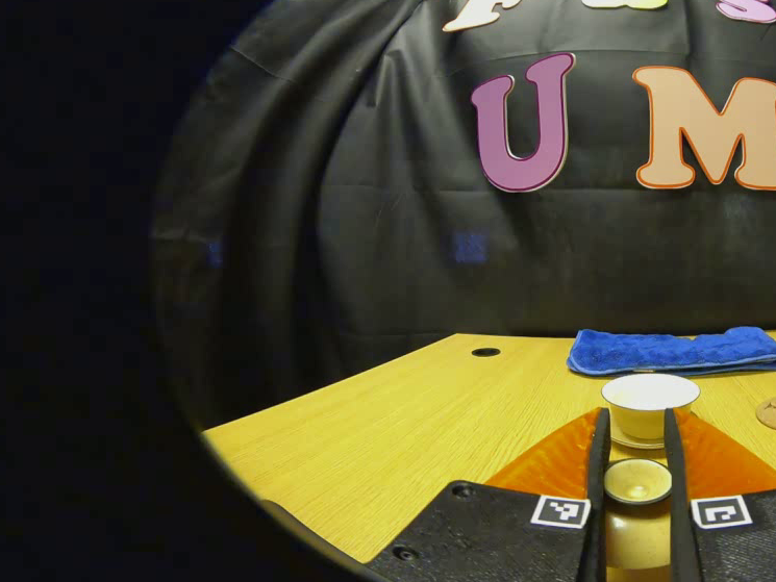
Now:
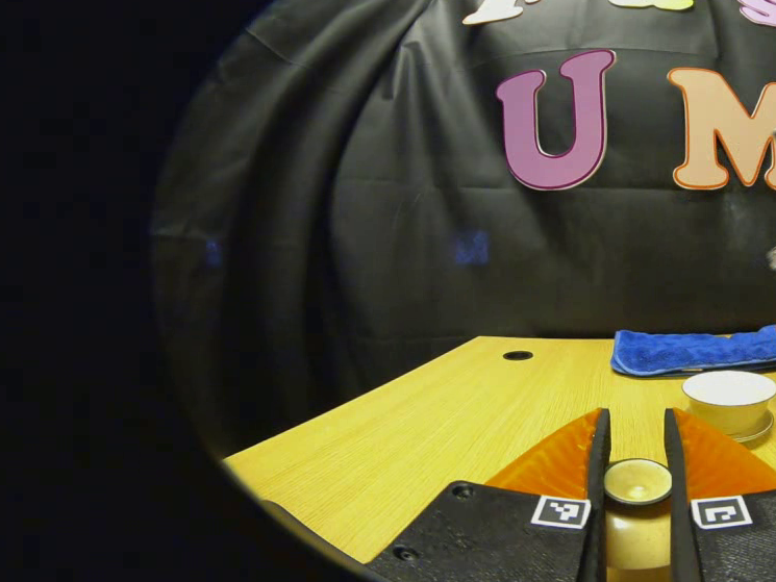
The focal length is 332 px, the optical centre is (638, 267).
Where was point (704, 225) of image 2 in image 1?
[671, 224]
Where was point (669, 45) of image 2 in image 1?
[640, 44]
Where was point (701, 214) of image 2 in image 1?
[668, 214]
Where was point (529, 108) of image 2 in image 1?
[500, 113]
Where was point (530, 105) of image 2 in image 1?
[501, 110]
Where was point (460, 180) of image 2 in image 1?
[438, 184]
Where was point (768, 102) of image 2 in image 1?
[739, 98]
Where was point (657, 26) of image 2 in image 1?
[629, 26]
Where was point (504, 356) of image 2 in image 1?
[472, 353]
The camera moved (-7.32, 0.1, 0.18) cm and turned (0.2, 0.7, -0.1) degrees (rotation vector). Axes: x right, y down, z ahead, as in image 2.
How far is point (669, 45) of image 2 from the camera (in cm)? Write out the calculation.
Match in image 1: (640, 44)
Lens distortion: too large to triangulate
Depth by eye ≈ 59.5 cm
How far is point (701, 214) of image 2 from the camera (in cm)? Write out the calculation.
Match in image 1: (668, 214)
Lens distortion: too large to triangulate
Depth by eye ≈ 63.1 cm
